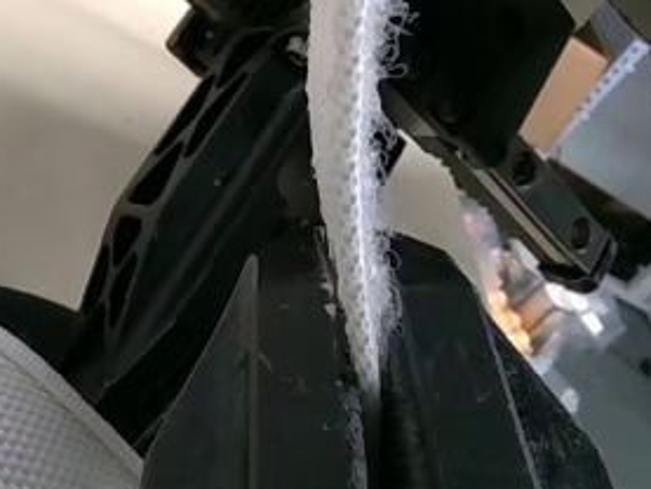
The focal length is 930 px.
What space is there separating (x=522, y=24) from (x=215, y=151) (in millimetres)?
49

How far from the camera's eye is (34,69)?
0.776 feet

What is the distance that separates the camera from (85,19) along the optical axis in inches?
10.55

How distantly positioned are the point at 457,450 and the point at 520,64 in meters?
0.086

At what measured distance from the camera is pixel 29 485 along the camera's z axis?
0.096 meters

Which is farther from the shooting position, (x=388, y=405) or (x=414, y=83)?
(x=414, y=83)

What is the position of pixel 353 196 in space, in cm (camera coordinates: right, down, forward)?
(0.2, -0.4, 7.4)

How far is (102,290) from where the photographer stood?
13.4 centimetres

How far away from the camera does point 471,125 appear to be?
13.7cm

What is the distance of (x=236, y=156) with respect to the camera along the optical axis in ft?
0.430

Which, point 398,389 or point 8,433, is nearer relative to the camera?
point 398,389

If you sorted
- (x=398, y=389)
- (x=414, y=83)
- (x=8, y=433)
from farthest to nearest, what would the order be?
(x=414, y=83) > (x=8, y=433) > (x=398, y=389)

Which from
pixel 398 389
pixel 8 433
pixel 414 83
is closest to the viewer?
pixel 398 389

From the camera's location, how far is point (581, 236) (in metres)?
0.166

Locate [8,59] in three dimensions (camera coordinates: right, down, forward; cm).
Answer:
(-8.2, -4.8, 23.2)

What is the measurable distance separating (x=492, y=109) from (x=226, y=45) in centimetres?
4.3

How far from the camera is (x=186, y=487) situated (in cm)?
6.2

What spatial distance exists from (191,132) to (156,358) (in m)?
0.034

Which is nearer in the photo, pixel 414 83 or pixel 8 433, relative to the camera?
pixel 8 433

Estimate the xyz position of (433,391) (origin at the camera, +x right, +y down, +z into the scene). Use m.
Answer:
(0.008, 0.010, 0.067)

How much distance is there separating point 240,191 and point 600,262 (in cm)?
7.4

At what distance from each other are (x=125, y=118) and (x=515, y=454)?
0.198 m

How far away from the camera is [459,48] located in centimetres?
13.3
